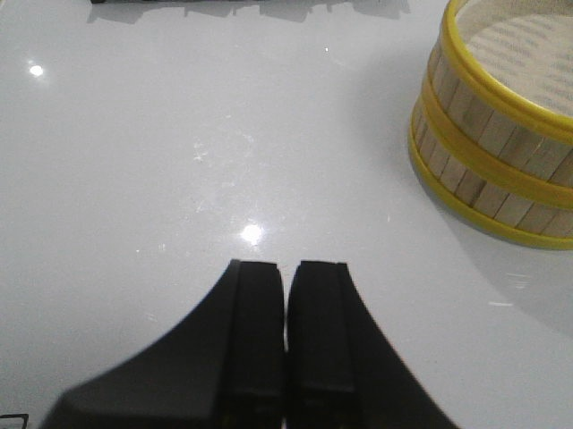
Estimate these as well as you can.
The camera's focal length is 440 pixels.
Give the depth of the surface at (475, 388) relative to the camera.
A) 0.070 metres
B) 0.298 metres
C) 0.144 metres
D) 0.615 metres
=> B
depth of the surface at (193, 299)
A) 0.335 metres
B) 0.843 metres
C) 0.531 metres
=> A
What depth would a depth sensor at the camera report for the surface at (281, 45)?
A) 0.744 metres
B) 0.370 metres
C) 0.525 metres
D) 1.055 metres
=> C
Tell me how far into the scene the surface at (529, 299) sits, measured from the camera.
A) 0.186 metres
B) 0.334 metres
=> B
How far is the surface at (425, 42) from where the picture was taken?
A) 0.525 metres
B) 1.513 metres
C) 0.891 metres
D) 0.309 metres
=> A
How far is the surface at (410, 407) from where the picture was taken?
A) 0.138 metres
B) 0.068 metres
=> B
